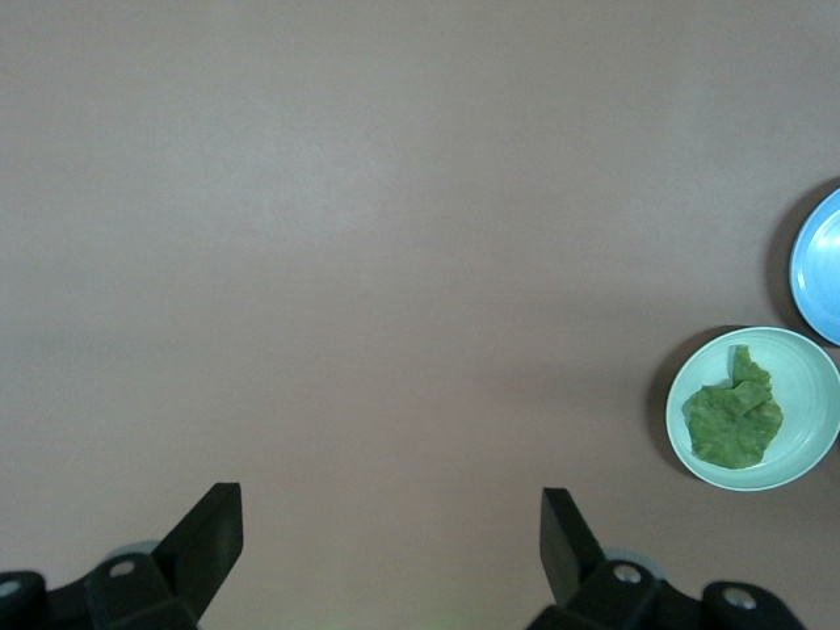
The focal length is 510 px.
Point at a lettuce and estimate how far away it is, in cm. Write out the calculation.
Position in the image: (734, 414)
Edge pixels: (697, 457), (769, 385)
Apparent size = sqrt((769 - 697)**2 + (457 - 385)**2) = 102 px
Actual size ~ 11.9 cm
Depth = focal length * actual size / apparent size = 510 * 11.9 / 102 = 59.5 cm
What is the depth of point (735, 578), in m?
0.648
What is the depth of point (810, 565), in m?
0.640
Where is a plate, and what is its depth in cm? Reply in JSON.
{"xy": [807, 376], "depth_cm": 58.8}
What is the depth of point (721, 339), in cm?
58.2
